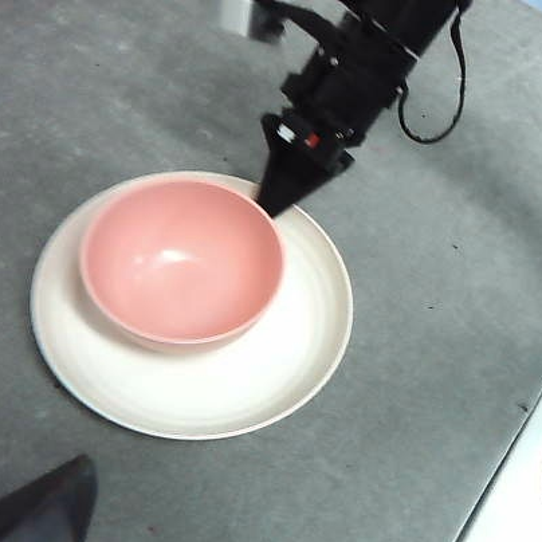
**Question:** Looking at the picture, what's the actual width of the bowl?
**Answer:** 135 millimeters

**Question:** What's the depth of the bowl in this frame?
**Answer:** 451 millimeters

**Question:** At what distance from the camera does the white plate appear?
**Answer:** 408 millimeters

